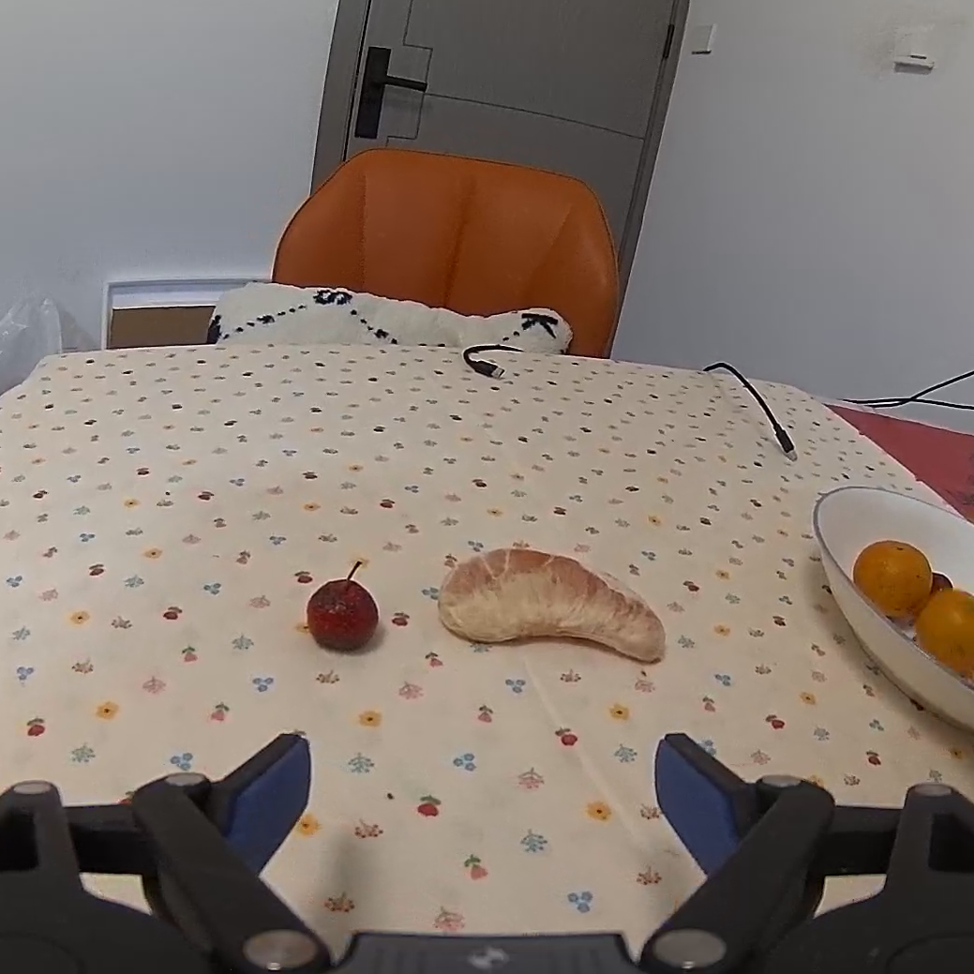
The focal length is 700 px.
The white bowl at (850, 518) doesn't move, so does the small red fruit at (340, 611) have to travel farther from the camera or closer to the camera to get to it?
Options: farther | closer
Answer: farther
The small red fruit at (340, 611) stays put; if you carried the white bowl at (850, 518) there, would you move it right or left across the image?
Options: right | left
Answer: left
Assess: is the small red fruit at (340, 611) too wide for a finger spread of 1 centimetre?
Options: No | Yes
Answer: Yes
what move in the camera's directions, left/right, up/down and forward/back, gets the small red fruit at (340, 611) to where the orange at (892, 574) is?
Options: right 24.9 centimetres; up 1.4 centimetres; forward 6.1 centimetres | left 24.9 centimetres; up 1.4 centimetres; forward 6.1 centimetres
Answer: right 24.9 centimetres; up 1.4 centimetres; forward 6.1 centimetres
